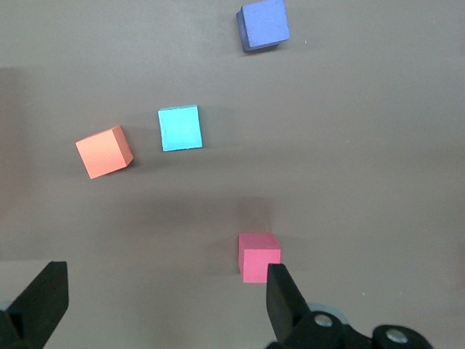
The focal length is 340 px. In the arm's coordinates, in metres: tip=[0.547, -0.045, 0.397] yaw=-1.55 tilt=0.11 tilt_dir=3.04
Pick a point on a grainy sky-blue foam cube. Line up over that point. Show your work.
Grainy sky-blue foam cube: pixel (181, 130)
Where the gripper would land: (186, 139)
Offset right in the image: about -0.007 m
Offset up in the image: about 0.014 m
Image right, in the arm's axes = (cos(yaw), sin(yaw)) = (cos(-1.55), sin(-1.55)) = (0.021, -1.000)
Image up, in the arm's axes = (-sin(yaw), cos(yaw)) = (1.000, 0.021)
Move = offset right * image right + offset up * image up = -0.007 * (0.021, -1.000) + 0.014 * (1.000, 0.021) = (0.014, 0.007) m
New position = tip + move = (0.547, -0.045) + (0.014, 0.007) = (0.561, -0.038) m
Length of the move = sqrt(0.014^2 + 0.007^2) = 0.016 m
Already lined up (within 0.02 m)? 0.016 < 0.02, so yes
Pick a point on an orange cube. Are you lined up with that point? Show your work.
Orange cube: pixel (105, 152)
Where the gripper would land: (186, 139)
Offset right in the image: about -0.120 m
Offset up in the image: about -0.016 m
Image right, in the arm's axes = (cos(yaw), sin(yaw)) = (cos(-1.55), sin(-1.55)) = (0.021, -1.000)
Image up, in the arm's axes = (-sin(yaw), cos(yaw)) = (1.000, 0.021)
Move = offset right * image right + offset up * image up = -0.120 * (0.021, -1.000) + (-0.016) * (1.000, 0.021) = (-0.019, 0.120) m
New position = tip + move = (0.547, -0.045) + (-0.019, 0.120) = (0.528, 0.075) m
Length of the move = sqrt((-0.019)^2 + 0.120^2) = 0.121 m
Lined up (within 0.02 m)? 0.121 >= 0.02, so no
